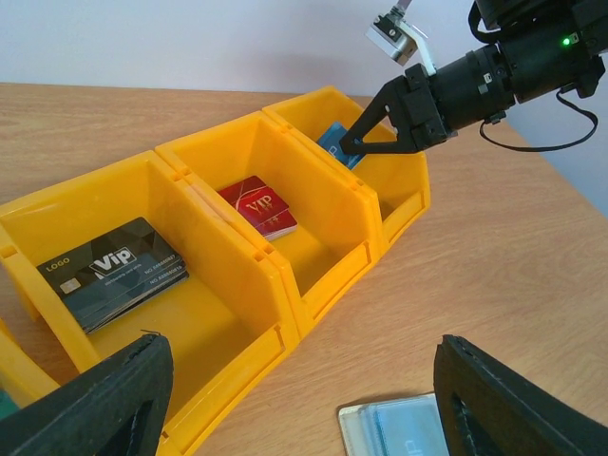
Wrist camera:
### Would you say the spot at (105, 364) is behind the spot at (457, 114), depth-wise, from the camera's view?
no

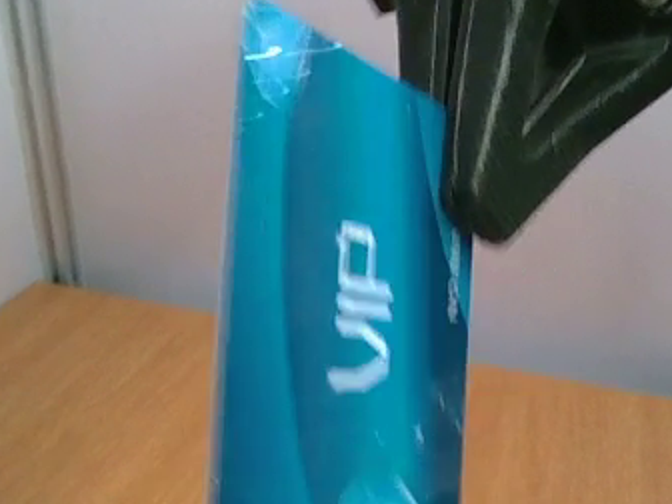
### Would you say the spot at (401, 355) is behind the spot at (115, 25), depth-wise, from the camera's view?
no

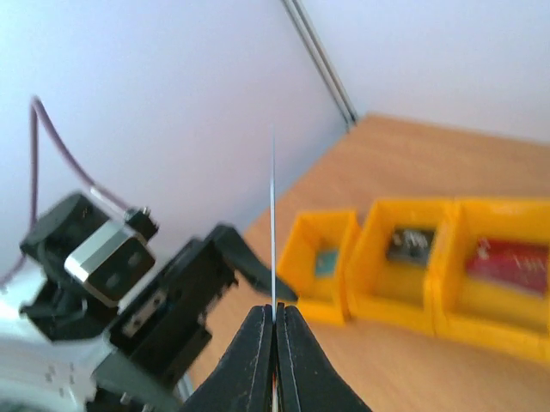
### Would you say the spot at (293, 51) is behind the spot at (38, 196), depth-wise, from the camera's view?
yes

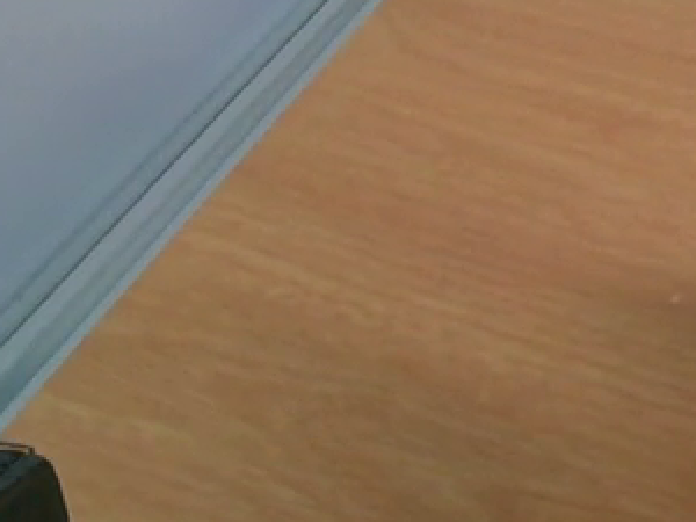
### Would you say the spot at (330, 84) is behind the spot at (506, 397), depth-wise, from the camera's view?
yes

